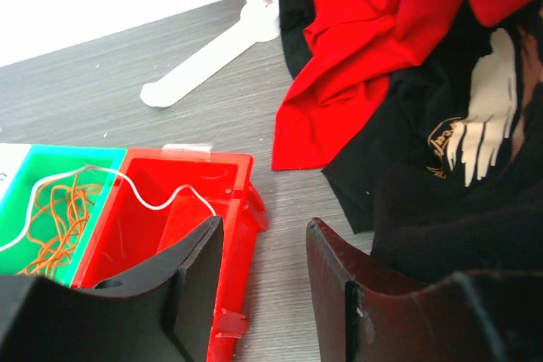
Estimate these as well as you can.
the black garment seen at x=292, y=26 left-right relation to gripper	right
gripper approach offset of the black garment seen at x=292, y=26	33 centimeters
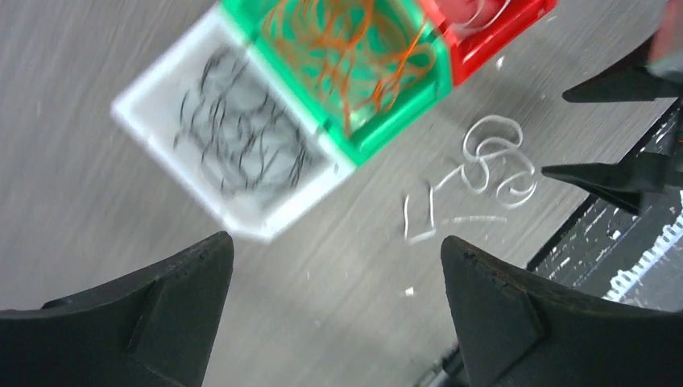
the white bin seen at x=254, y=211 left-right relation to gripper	left
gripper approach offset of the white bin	13 centimeters
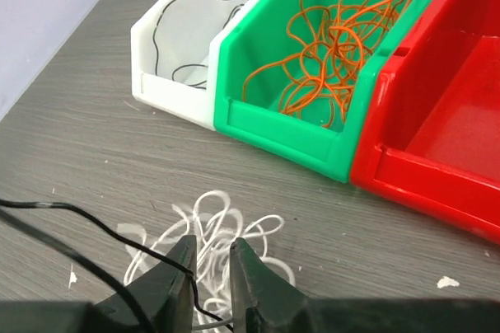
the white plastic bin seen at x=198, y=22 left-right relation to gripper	left
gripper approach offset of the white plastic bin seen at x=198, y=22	30 centimeters
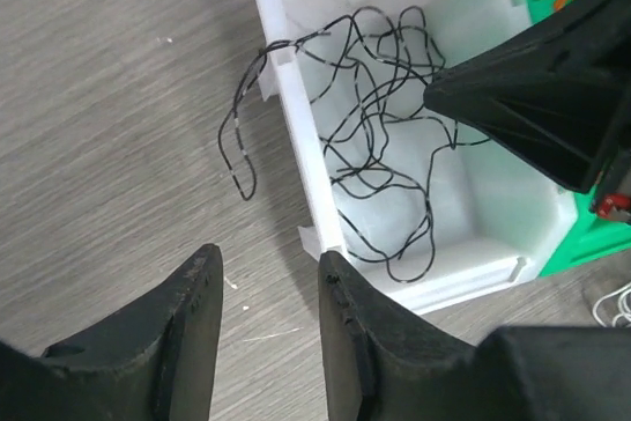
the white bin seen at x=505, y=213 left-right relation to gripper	right
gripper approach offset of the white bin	9 centimeters
